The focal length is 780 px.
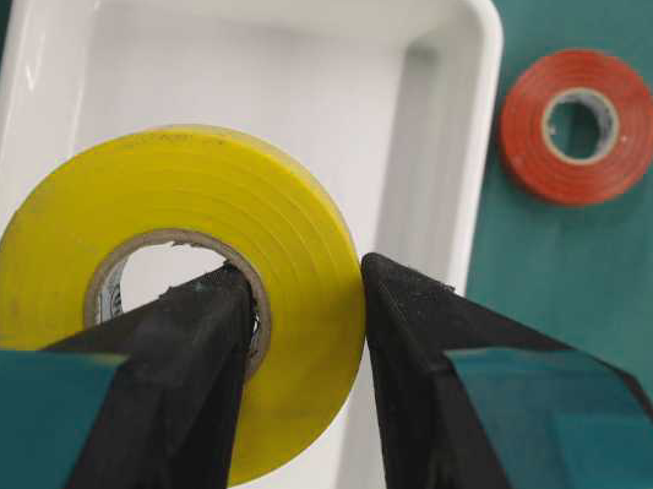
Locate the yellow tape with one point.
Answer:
[181,277]

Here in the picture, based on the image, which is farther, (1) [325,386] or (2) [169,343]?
(1) [325,386]

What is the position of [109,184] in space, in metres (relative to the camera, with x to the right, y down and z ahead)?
(-0.040, -0.011, 0.143)

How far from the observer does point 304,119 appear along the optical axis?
15.59 inches

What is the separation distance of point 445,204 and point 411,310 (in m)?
0.26

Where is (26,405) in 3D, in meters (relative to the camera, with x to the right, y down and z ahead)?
(-0.031, 0.017, 0.079)

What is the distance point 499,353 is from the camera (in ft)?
0.31

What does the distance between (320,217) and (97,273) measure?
0.04m

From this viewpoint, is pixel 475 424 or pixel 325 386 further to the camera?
pixel 325 386

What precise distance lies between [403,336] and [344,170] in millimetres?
291

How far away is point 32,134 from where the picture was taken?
371 millimetres

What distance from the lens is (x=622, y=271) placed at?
1.298ft

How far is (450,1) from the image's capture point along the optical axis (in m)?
0.36

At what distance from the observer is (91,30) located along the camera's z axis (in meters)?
0.40

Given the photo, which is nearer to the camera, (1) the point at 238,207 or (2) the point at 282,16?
(1) the point at 238,207

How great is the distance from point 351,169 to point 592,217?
0.406 feet

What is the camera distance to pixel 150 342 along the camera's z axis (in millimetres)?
100

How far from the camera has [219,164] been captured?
143 millimetres
